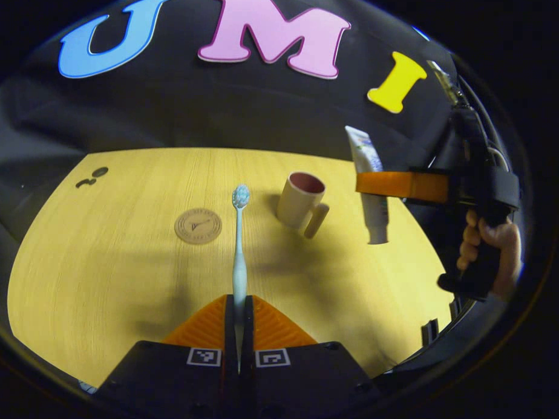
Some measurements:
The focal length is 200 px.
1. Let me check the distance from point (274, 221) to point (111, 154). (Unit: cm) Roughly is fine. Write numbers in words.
fifty-nine centimetres
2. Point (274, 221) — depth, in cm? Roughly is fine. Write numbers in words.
thirty-eight centimetres
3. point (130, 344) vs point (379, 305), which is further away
point (379, 305)
